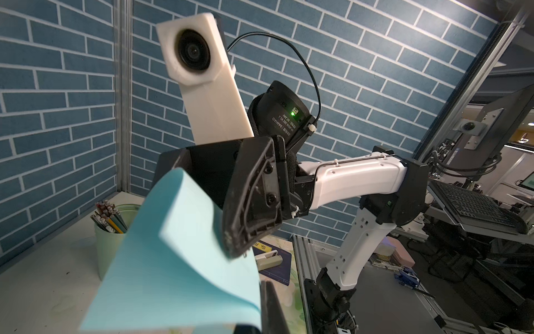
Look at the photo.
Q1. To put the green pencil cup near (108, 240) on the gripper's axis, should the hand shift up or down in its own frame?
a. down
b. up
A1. a

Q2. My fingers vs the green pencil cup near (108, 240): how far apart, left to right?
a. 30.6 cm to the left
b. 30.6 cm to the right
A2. a

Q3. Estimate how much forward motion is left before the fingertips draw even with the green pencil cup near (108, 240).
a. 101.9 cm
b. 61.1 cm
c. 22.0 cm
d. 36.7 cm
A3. c

